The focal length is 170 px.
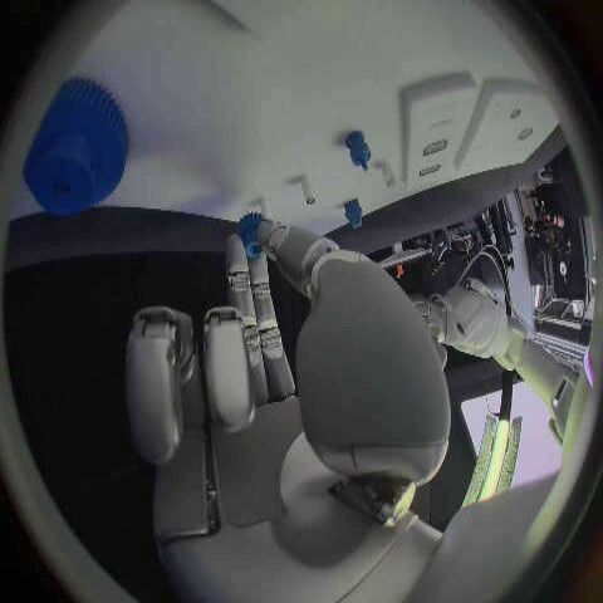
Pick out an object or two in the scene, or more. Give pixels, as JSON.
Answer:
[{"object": "small blue gear", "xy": [250, 235]}, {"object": "larger blue gear", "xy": [77, 145]}]

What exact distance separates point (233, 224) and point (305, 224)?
0.098 m

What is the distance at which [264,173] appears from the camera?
11.0 centimetres

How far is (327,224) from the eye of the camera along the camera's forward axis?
24.2cm

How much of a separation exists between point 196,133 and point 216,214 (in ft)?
0.256

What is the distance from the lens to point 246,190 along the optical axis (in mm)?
121

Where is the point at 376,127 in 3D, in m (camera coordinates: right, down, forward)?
(0.054, -0.095, 0.085)

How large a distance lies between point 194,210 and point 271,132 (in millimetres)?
84

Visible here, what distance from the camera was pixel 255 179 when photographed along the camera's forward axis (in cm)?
11.3

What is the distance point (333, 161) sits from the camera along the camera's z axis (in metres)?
0.115

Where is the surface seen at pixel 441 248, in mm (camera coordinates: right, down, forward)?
(1059, -311, 945)

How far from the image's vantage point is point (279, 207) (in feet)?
0.532

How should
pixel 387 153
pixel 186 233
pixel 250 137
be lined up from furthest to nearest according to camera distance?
pixel 186 233
pixel 387 153
pixel 250 137

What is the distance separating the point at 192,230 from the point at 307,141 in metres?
0.133

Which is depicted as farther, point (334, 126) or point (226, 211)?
point (226, 211)

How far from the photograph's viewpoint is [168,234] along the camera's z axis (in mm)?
141

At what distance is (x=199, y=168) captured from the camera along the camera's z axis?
8.3 centimetres

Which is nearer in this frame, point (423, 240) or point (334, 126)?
point (334, 126)
